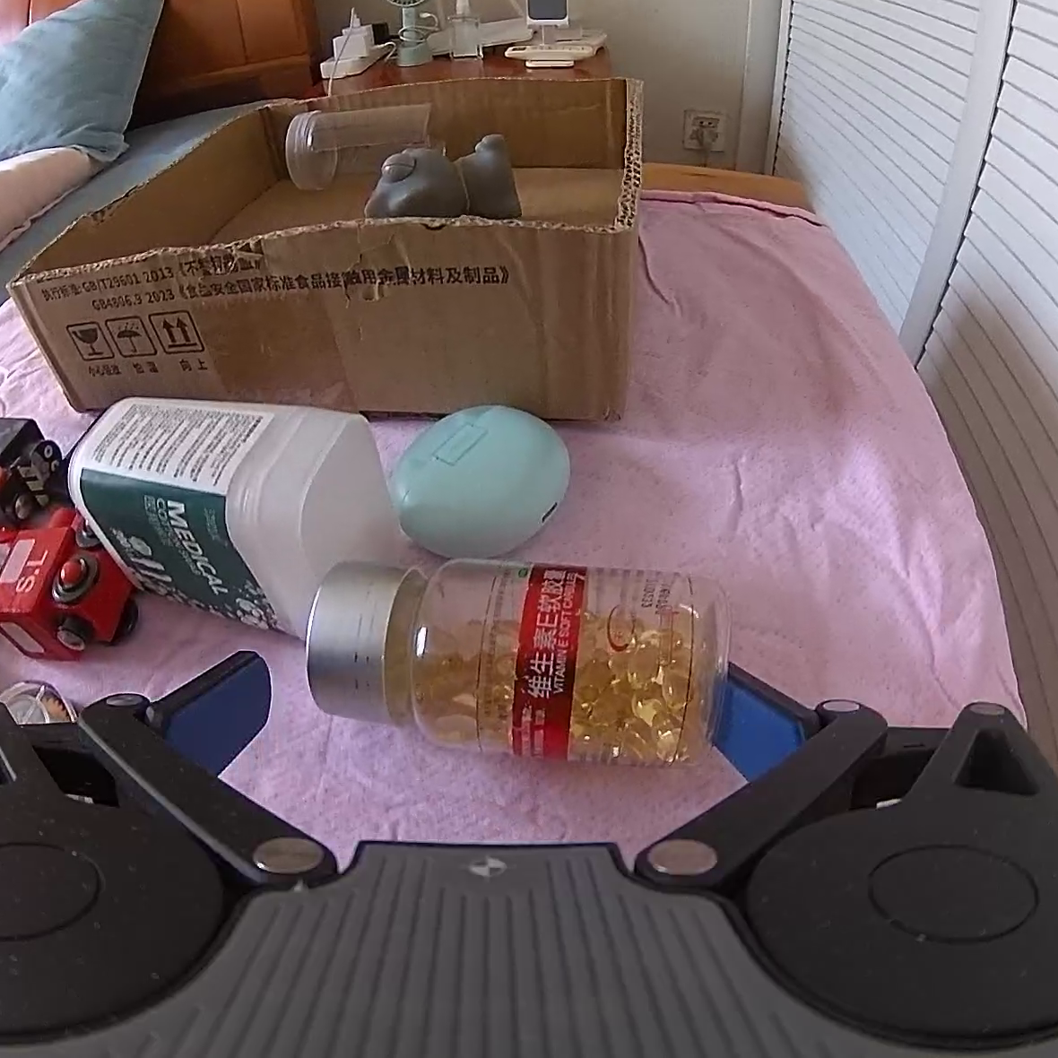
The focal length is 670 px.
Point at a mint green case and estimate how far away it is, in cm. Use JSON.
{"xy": [479, 481], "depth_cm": 19.8}
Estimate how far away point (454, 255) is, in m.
0.188
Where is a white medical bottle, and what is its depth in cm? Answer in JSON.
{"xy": [232, 503], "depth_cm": 14.6}
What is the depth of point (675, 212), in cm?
35.6
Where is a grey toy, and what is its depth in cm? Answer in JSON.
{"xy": [447, 180], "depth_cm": 28.1}
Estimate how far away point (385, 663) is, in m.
0.137
